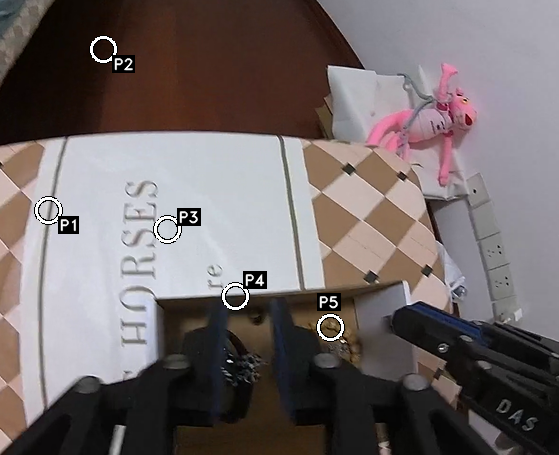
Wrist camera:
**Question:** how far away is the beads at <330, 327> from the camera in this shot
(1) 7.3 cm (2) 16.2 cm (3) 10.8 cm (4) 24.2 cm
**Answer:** 4

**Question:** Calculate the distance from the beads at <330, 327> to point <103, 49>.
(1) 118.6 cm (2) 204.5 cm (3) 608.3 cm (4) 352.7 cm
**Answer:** 1

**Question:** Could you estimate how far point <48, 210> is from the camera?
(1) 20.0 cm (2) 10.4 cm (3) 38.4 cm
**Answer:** 1

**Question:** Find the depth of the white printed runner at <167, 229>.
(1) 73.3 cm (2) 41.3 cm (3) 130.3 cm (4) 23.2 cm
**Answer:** 4

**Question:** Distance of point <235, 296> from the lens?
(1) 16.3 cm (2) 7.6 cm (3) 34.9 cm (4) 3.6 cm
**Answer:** 1

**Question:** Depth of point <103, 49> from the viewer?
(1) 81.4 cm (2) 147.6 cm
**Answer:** 1

